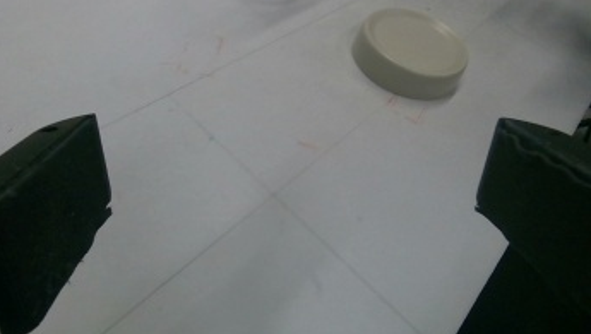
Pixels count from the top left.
How far away from the viewer does the spot at (40, 144) sit? Reply in plain English.
Estimated at 2.6 in.
Now find how far the spot at (579, 146) is from the spot at (108, 28). Reply in plain English.
I get 10.4 in.
For the spot at (372, 7) and the spot at (261, 105), which is farther from the camera? Reply in plain English.
That would be the spot at (372, 7).
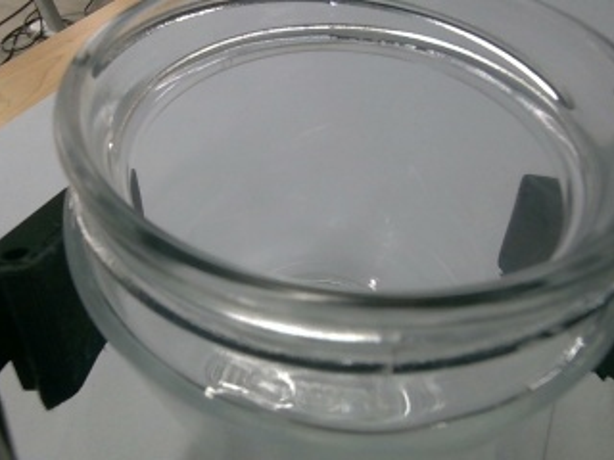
How far away from the viewer does the spot at (77, 324) sit? Reply in plain English.
Estimated at 3.0 in.
Now find how far the spot at (14, 303) is from the spot at (77, 324). Reply in plain English.
I get 0.5 in.
For the spot at (22, 322) and the spot at (43, 432), which is farther from the camera? Reply in plain English.
That would be the spot at (43, 432).
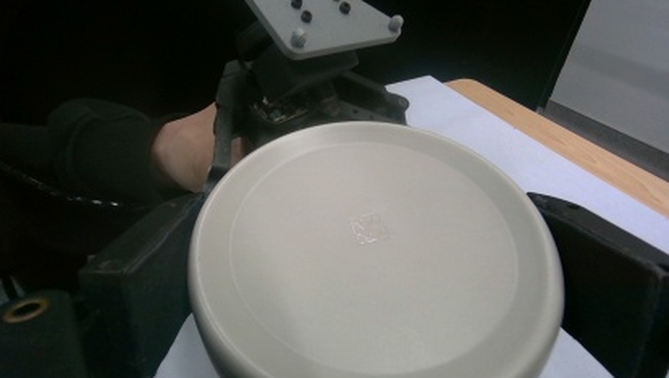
How far away from the viewer does the spot at (293, 330) sit? Reply in plain English.
Estimated at 2.5 in.
Now find how far the spot at (663, 197) is from the spot at (130, 149). Reply in plain English.
I get 21.7 in.
For the spot at (663, 197) and the spot at (598, 63), which is farther from the camera? Reply in plain English.
That would be the spot at (598, 63).
